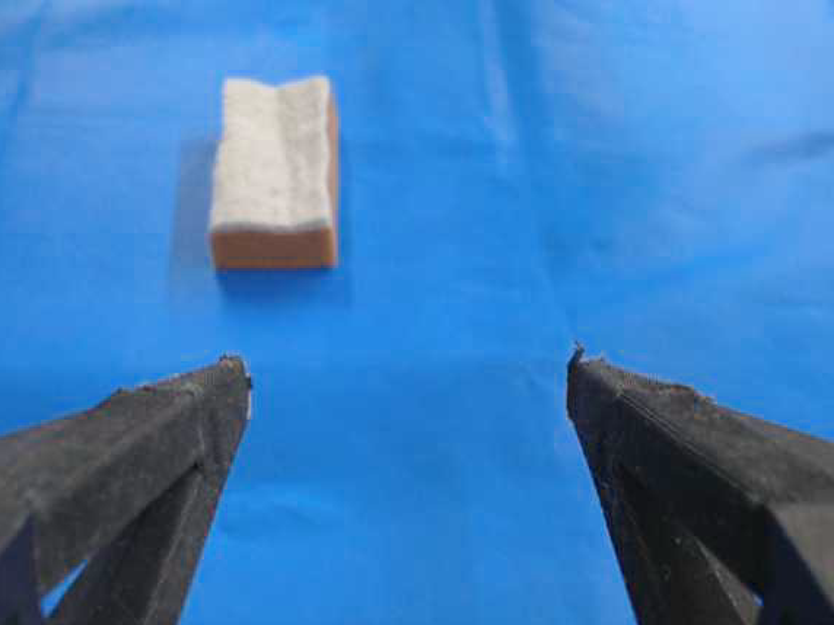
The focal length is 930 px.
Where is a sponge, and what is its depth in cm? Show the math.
Location: (276, 182)
Opposite edges: (213, 171), (337, 171)
Size in the image = 337 - 213 = 124 px
Physical size ~ 5.8 cm
Depth = focal length * physical size / size in the image = 930 * 5.8 / 124 = 43.5 cm
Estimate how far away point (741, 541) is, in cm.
9.6
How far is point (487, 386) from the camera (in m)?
0.39
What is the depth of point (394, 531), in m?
0.35
